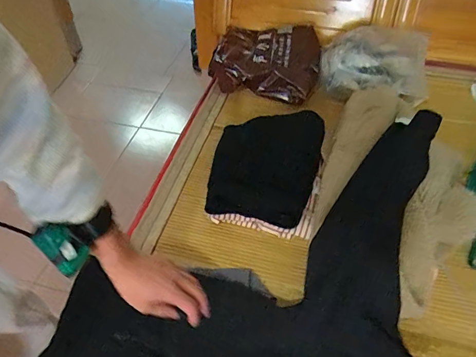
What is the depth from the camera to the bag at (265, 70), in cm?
115.8
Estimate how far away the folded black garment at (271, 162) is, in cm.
90.6
